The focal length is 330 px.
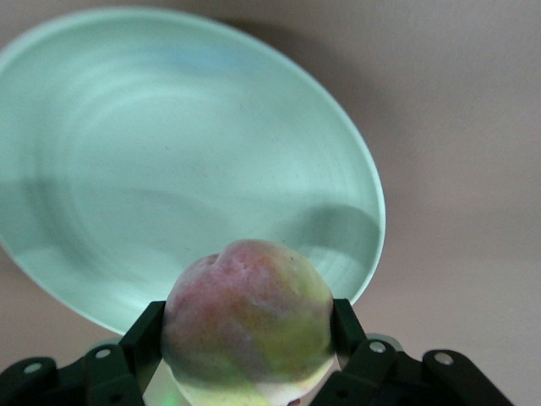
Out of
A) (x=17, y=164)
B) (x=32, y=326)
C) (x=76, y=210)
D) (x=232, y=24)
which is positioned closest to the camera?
(x=232, y=24)

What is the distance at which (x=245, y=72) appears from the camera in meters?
0.15

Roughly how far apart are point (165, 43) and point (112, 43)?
24 millimetres

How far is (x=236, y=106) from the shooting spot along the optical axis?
0.16m

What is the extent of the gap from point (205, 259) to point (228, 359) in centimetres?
5.0

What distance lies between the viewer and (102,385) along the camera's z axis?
0.09m

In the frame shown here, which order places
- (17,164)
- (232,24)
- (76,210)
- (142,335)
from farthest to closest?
(76,210) > (17,164) > (232,24) > (142,335)

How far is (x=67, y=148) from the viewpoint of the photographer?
0.591 ft

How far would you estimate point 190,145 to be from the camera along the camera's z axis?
17.5 centimetres

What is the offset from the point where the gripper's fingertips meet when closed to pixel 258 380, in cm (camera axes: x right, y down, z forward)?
(0.6, 0.2, -5.0)

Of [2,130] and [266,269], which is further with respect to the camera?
[2,130]

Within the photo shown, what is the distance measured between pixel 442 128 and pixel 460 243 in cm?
7.7

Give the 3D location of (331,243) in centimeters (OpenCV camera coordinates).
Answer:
(3.5, 2.3, 19.2)

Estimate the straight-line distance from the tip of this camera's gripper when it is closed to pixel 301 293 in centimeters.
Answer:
4.8

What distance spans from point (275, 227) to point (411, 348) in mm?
155

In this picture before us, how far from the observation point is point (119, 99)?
0.538 feet

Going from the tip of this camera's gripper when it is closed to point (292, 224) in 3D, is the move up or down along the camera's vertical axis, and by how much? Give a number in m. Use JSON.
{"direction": "up", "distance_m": 0.048}

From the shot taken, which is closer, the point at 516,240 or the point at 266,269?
the point at 266,269

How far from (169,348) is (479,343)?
234 millimetres

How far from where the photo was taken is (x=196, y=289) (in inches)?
5.12

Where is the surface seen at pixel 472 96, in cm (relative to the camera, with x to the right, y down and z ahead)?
(9.5, -5.2, 15.5)

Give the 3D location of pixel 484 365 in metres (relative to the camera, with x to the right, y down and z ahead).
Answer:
(0.168, 0.128, 0.257)

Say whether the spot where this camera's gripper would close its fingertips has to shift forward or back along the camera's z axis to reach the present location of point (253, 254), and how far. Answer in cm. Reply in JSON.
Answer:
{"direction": "back", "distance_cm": 2.3}

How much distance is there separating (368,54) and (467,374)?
0.433 ft

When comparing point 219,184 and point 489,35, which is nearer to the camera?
point 489,35

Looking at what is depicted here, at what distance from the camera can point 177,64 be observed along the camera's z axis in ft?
0.49

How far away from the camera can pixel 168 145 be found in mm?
176
